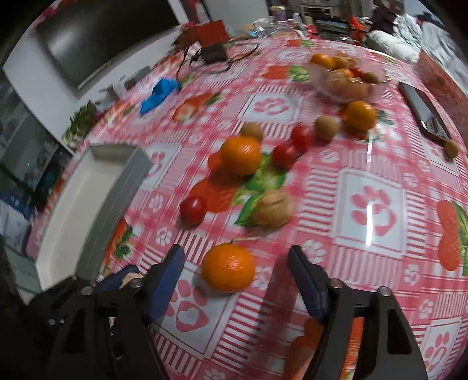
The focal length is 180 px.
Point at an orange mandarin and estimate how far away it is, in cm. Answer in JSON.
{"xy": [228, 267], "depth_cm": 10.5}
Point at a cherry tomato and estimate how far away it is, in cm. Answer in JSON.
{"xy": [192, 208], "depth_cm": 14.6}
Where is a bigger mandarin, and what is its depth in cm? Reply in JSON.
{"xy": [240, 155], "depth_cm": 14.5}
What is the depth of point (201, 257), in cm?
14.0
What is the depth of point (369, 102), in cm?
16.2
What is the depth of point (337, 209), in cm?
12.8
